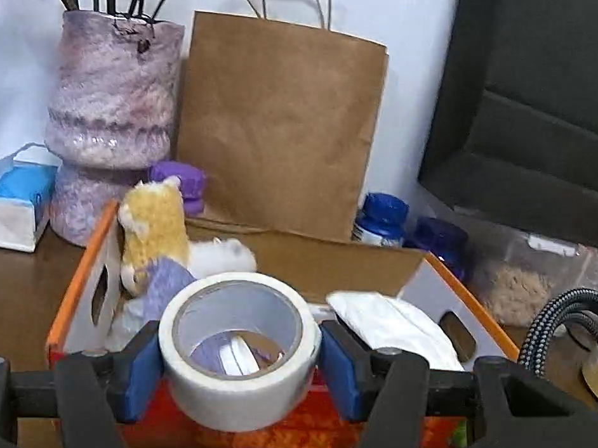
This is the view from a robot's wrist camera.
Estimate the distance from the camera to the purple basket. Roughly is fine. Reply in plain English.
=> This photo doesn't show any purple basket.
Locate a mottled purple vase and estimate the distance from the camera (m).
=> (114,109), 0.41 m
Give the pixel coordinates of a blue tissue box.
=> (0,204)
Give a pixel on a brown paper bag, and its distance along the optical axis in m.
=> (279,128), 0.46 m
